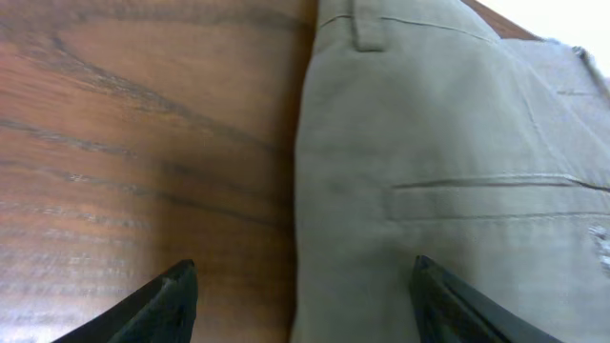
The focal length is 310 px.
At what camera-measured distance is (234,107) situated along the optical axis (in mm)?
130

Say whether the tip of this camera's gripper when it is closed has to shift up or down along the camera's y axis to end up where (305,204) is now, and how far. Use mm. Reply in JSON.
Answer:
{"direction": "up", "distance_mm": 22}

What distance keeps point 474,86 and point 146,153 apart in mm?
139

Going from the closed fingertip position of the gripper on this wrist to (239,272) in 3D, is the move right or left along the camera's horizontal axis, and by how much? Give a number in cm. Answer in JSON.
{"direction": "left", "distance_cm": 2.5}

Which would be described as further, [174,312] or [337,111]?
[337,111]

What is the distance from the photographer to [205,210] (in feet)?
0.400

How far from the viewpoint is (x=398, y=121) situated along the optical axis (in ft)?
0.400

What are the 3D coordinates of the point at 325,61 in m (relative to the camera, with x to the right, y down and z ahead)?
(0.010, -0.046, 0.130)

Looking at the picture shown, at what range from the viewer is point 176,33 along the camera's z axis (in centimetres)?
12.3

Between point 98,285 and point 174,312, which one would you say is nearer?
point 174,312

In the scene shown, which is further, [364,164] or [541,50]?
[541,50]

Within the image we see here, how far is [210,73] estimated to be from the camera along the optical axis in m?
0.127

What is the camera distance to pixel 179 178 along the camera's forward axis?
11.9cm

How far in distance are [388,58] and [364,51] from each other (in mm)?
10

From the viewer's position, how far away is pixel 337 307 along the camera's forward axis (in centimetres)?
10.7

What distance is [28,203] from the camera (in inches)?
3.97

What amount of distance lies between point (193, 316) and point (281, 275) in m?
0.046

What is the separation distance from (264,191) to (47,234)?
7.6cm

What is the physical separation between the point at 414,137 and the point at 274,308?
0.295 feet

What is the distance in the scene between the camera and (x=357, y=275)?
4.24 inches

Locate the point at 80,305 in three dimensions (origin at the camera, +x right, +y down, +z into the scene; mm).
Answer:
(-75, 46, 104)

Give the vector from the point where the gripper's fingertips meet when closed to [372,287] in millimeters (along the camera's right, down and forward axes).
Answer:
(24, 5, 11)

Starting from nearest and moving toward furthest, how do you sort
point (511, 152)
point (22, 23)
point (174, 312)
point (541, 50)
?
point (174, 312), point (22, 23), point (511, 152), point (541, 50)

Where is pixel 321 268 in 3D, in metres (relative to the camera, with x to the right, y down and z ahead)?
(0.007, 0.035, 0.111)

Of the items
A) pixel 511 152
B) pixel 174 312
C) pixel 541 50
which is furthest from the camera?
pixel 541 50

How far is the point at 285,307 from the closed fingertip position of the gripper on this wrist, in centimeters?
4.3

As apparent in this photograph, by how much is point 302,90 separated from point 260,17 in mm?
37
